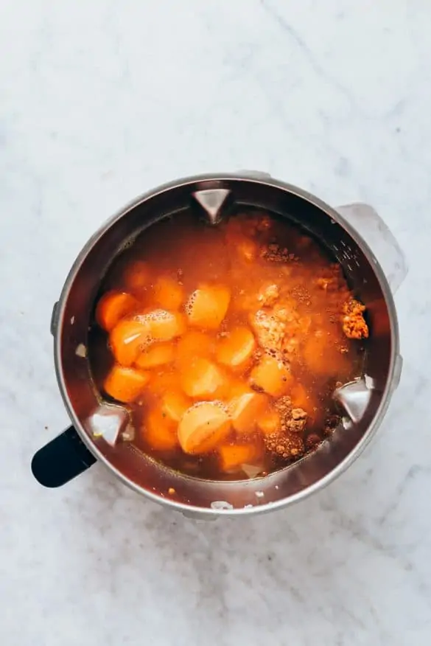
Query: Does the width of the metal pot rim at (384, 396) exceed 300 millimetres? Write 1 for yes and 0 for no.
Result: 0
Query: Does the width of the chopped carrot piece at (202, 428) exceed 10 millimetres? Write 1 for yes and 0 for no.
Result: 1
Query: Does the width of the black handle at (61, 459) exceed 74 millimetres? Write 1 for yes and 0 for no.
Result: 0
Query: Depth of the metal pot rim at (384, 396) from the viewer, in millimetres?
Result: 754
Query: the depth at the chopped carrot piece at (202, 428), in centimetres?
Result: 78.2
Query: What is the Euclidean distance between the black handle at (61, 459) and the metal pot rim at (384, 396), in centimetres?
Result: 19.0
